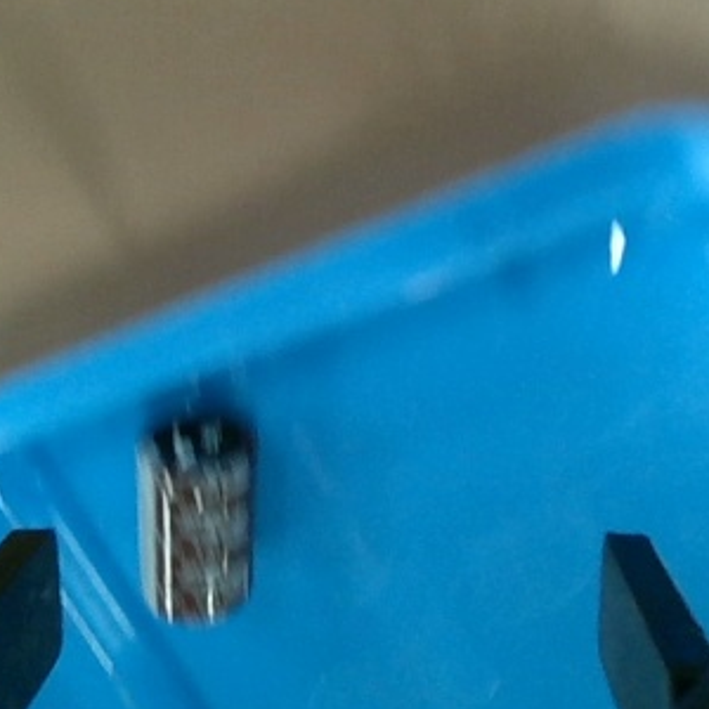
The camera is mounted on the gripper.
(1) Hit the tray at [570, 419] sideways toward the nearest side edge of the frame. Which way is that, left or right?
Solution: right
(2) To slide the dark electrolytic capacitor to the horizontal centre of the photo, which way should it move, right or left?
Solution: right
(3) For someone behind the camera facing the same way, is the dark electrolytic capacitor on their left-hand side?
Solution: yes
